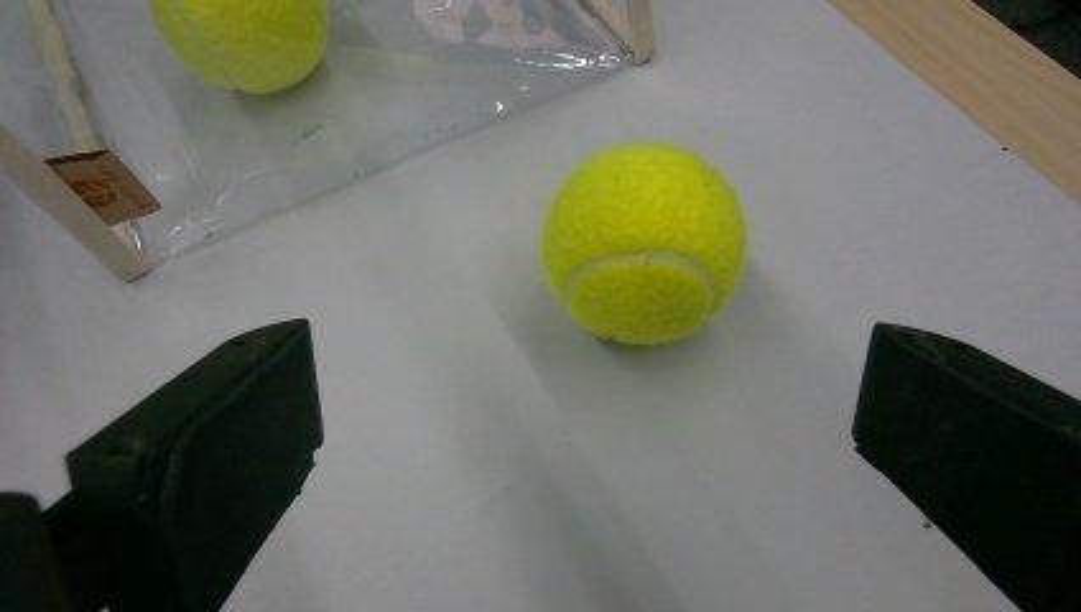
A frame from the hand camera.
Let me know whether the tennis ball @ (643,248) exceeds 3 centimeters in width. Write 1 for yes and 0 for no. 1
